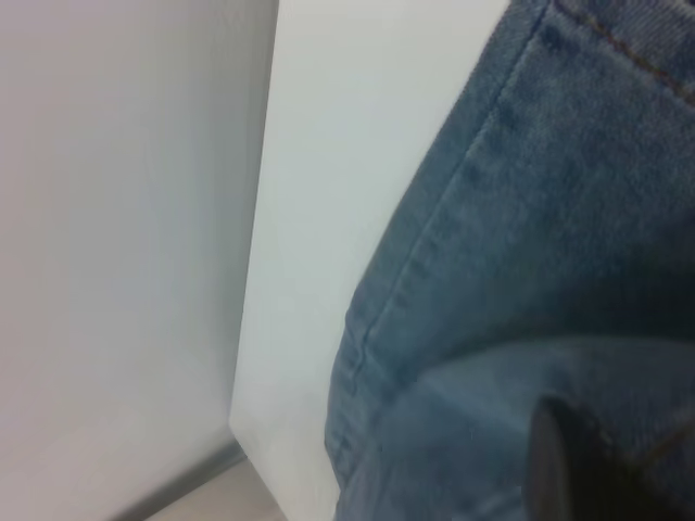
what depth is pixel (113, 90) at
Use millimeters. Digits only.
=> 287
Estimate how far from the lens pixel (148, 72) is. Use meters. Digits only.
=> 0.290
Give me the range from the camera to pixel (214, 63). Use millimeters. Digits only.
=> 309
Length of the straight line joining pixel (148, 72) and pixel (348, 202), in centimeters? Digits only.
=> 10.4
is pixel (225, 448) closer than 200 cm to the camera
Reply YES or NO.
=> YES.
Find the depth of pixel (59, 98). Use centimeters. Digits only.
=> 27.4
